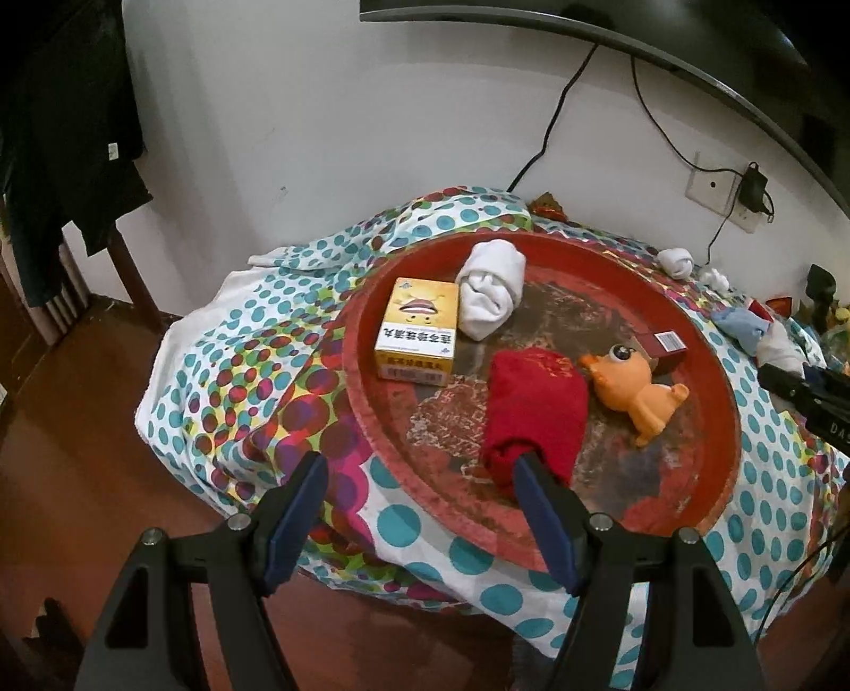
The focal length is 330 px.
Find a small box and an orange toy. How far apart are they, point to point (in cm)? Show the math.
Small box: pixel (414, 346), depth ≈ 20.6 cm
Orange toy: pixel (624, 387), depth ≈ 18.3 cm
Gap across the image ≈ 13.9 cm
Depth gap = 20.6 - 18.3 = 2.3 cm
Total distance = √(gap across the image² + depth gap²) = √(13.9² + 2.3²) = 14.1 cm
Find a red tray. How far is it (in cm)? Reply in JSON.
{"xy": [583, 303], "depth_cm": 29.7}
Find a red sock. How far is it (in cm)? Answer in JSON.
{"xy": [538, 394], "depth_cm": 16.2}
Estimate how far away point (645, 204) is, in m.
0.378
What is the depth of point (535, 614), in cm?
13.3
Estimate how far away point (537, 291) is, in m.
0.305
